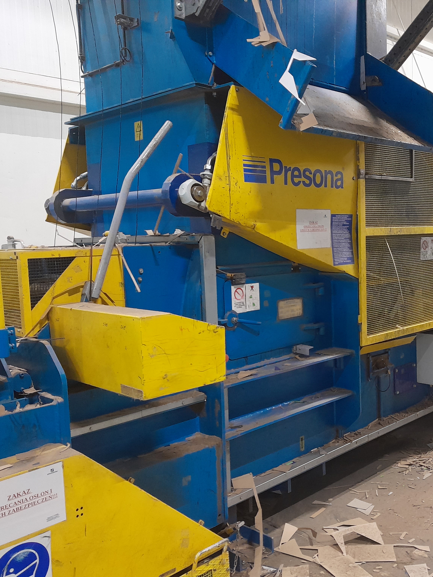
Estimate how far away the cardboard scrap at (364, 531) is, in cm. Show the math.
Endpoints: (336, 543), (379, 530)
True size ≈ 23.4 cm
Size in pixels = sqrt((379 - 336)^2 + (543 - 530)^2) = 45 px
Focal length ≈ 600 px
Depth = focal length * true size / size in pixels = 600 * 23.4 / 45 = 312.0 cm
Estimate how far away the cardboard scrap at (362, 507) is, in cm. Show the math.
Endpoints: (351, 500), (372, 510)
True size ≈ 13.7 cm
Size in pixels = sqrt((372 - 351)^2 + (510 - 500)^2) = 23 px
Depth = focal length * true size / size in pixels = 600 * 13.7 / 23 = 357.4 cm
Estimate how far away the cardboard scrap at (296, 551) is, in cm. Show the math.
Endpoints: (275, 548), (313, 560)
True size ≈ 20.7 cm
Size in pixels = sqrt((313 - 275)^2 + (560 - 548)^2) = 40 px
Depth = focal length * true size / size in pixels = 600 * 20.7 / 40 = 310.5 cm
